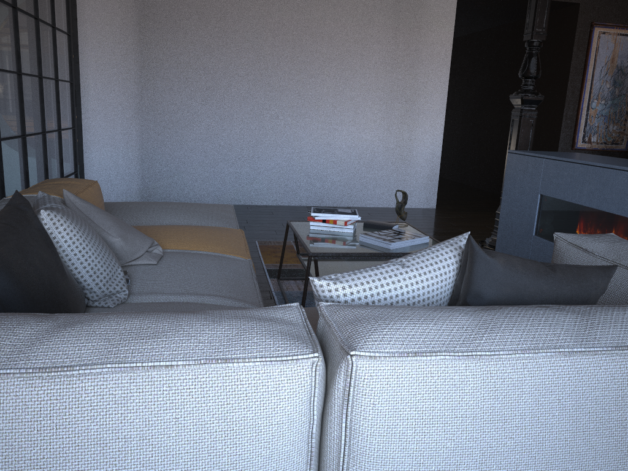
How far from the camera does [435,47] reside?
6.06 meters

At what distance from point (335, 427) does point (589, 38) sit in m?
6.77

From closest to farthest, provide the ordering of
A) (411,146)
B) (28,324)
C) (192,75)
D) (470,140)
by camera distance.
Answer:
(28,324)
(192,75)
(411,146)
(470,140)

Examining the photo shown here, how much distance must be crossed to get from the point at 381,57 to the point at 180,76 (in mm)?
2171

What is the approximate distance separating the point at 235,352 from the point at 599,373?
702 mm

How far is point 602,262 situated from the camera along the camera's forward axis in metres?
1.82

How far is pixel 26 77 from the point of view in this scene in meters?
3.43

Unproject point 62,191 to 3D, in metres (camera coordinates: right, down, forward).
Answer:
(-1.16, -0.22, 2.51)

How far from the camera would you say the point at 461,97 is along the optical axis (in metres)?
9.18

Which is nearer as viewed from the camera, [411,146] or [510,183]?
[510,183]

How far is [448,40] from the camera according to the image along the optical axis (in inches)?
239

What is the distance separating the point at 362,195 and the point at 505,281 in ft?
16.5

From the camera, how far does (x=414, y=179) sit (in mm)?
6377

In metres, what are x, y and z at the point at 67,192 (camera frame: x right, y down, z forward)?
(-1.04, -0.20, 2.29)

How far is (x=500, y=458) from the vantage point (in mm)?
1015

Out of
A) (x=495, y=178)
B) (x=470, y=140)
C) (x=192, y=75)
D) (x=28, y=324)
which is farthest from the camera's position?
(x=470, y=140)

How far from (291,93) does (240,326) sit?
5.18m

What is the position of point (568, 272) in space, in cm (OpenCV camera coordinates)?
(64, 9, 138)

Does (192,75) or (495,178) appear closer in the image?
(192,75)

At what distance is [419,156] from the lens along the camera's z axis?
20.7 feet

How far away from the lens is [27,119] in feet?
11.3

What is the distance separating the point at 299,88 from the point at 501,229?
109 inches

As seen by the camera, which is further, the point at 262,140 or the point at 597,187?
the point at 262,140
